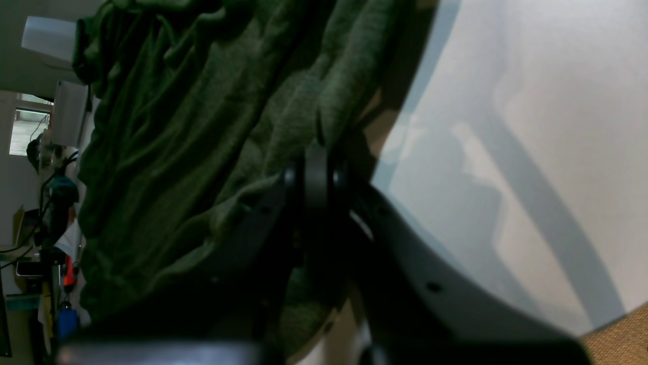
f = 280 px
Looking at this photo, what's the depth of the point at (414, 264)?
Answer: 2.4 inches
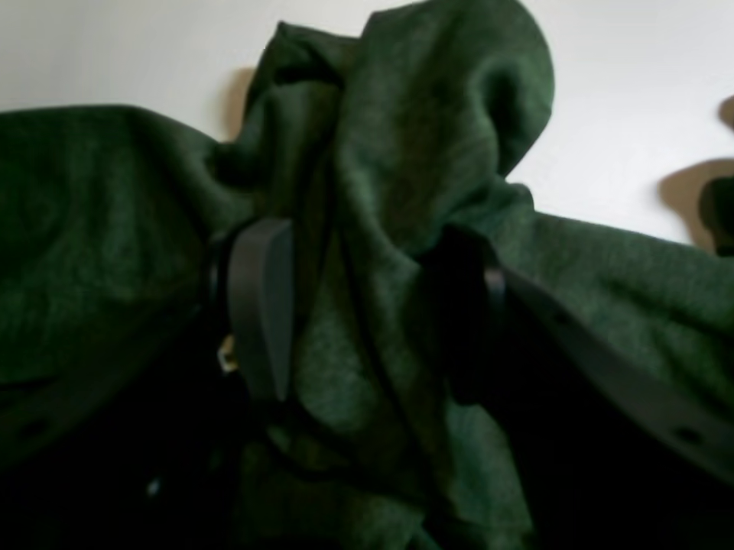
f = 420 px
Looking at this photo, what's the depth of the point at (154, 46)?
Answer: 6.6 inches
